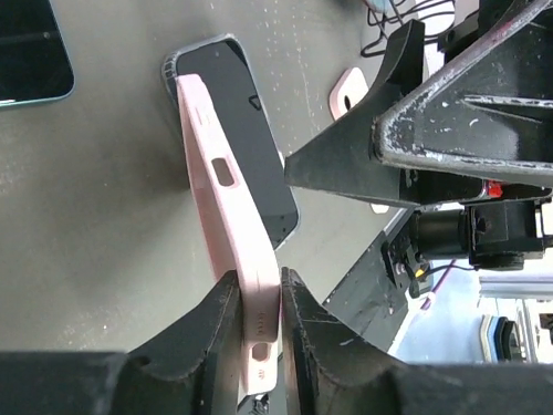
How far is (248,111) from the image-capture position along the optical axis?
30.2 centimetres

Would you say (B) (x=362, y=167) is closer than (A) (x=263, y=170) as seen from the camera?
Yes

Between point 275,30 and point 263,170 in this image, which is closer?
point 263,170

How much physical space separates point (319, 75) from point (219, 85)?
0.160 meters

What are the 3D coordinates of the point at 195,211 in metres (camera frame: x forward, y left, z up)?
(0.265, 0.050, -0.003)

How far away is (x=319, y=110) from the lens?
0.407 meters

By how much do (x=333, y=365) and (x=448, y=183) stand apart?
6.53 inches

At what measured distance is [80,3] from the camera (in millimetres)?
215

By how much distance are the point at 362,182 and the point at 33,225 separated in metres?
0.152

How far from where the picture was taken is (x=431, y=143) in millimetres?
137

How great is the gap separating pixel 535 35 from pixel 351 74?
300mm

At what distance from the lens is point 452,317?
699 millimetres

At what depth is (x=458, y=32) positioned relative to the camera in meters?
0.227

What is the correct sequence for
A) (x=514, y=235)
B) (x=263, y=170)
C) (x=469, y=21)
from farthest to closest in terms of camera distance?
(x=514, y=235) → (x=263, y=170) → (x=469, y=21)

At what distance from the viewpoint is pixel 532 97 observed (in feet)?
0.505

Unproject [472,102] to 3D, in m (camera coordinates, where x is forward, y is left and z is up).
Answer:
(0.144, -0.064, 0.034)

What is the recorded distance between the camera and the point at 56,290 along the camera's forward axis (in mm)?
191

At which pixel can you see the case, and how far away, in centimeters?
[226,188], 14.5 centimeters
